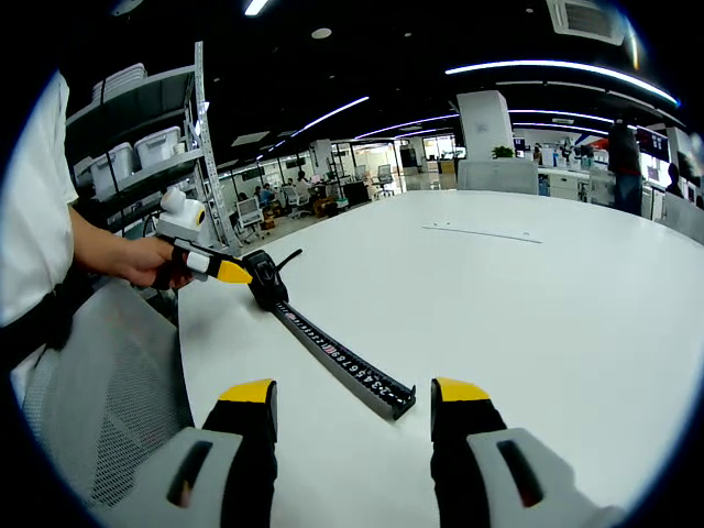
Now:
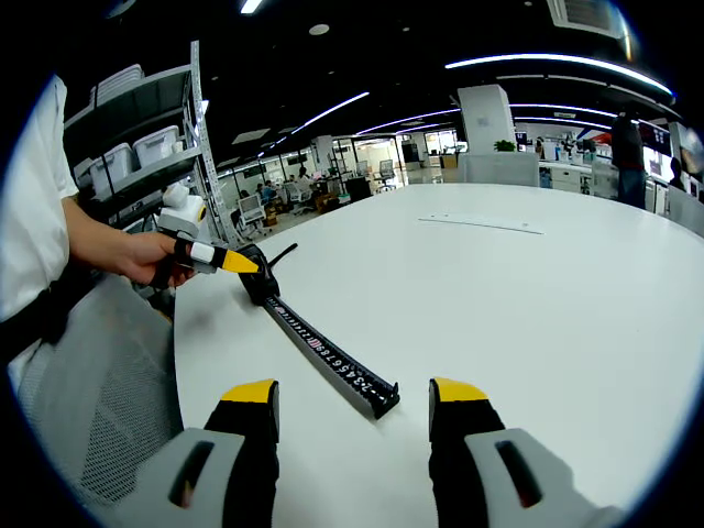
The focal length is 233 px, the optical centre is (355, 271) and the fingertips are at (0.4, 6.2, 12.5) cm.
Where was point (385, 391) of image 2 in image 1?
[402, 393]
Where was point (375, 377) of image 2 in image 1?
[392, 381]
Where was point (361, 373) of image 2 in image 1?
[378, 377]
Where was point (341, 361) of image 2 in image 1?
[357, 366]
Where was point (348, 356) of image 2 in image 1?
[364, 362]
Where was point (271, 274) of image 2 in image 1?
[279, 280]
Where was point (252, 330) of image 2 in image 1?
[262, 335]
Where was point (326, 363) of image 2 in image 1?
[343, 369]
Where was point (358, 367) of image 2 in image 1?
[374, 372]
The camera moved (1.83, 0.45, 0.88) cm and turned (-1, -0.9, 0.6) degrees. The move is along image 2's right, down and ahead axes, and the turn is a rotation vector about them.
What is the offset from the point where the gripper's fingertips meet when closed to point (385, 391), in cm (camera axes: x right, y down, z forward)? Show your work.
Match in image 1: (402, 393)
Lens distortion: too large to triangulate
Estimated depth ≈ 15.0 cm
Right of the camera ≈ 2.1 cm
Down from the camera ≈ 8.5 cm
Offset = (right, down, depth) - fingertips = (2.1, 8.5, 15.0) - (0.4, 6.2, 12.5) = (1.7, 2.3, 2.5) cm
Would the fingertips close on that exact spot? no
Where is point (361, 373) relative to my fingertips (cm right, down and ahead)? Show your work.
Match in image 1: (378, 377)
Lens distortion: small
Without the rotation = (378, 377) rotated by (1, 0.9, -0.6) degrees = (383, 372)
Disparity in x = 383 - 361 = 22 px
Pixels from centre = 383 - 355 = 28 px
Depth = (focal length · move right - pixels from centre · move ahead) / disparity = (233 · 1.83 - 28 · 0.88) / 22 = (426.39 - 24.64) / 22 = 401.75 / 22 = 18.3 cm
Right of the camera ≈ 0.5 cm
Down from the camera ≈ 8.5 cm
Offset = (right, down, depth) - fingertips = (0.5, 8.5, 18.3) - (0.4, 6.2, 12.5) = (0.1, 2.3, 5.8) cm
Would the fingertips close on that exact spot? no
